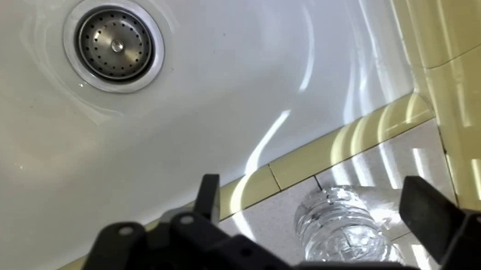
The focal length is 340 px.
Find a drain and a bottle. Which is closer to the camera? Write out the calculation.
Drain: at (112, 34), depth ≈ 39.9 cm
Bottle: at (340, 235), depth ≈ 24.4 cm
Compare the depths: 24.4 < 39.9
Answer: bottle
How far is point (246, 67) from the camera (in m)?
0.402
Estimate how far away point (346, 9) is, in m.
0.265
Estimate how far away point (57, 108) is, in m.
0.416
